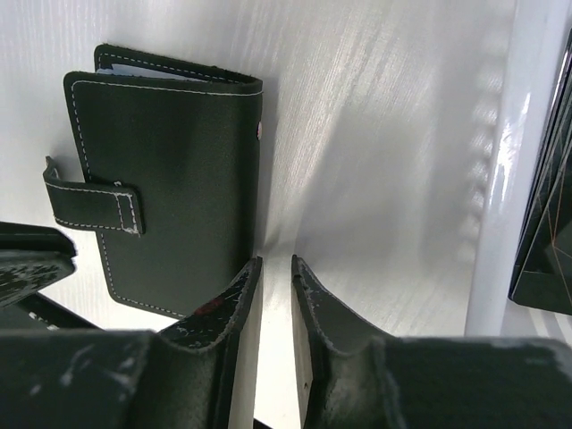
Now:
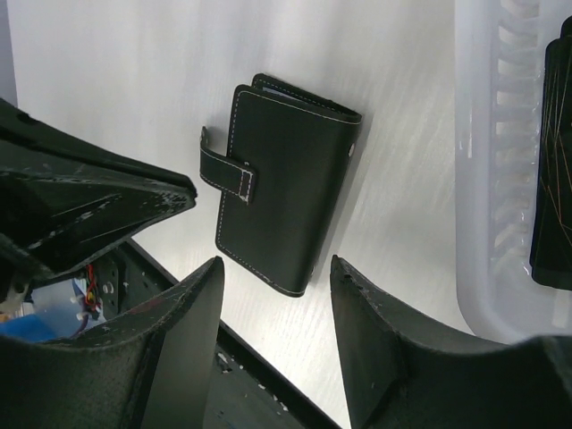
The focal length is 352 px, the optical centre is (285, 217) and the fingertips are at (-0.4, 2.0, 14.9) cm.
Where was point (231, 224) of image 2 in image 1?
[123, 267]
